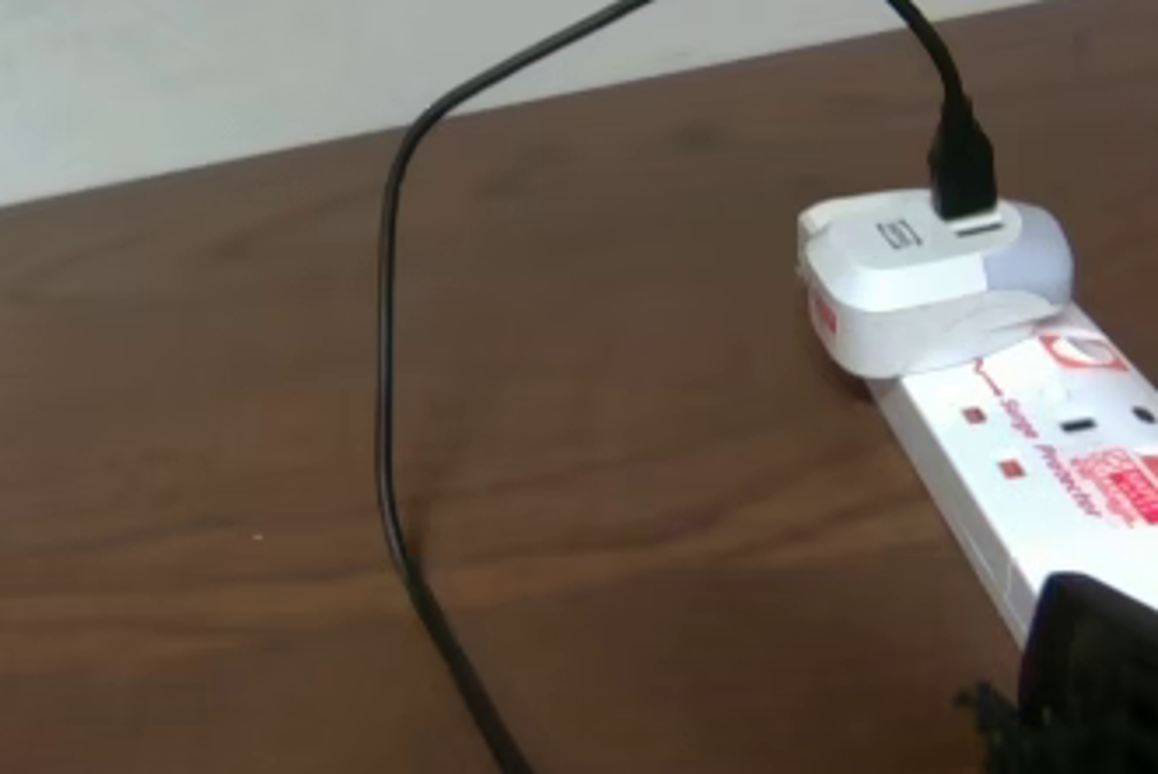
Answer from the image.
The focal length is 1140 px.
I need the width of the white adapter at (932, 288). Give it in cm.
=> 7.1 cm
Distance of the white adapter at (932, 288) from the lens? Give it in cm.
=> 31.6 cm
